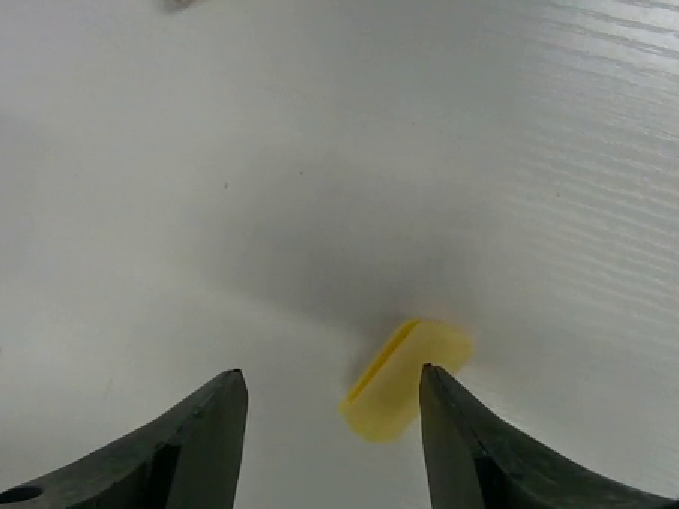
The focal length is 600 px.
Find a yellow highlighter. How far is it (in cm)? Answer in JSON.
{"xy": [382, 404], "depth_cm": 19.0}
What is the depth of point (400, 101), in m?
0.171
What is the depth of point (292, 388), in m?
0.203
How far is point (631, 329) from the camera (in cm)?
16.9
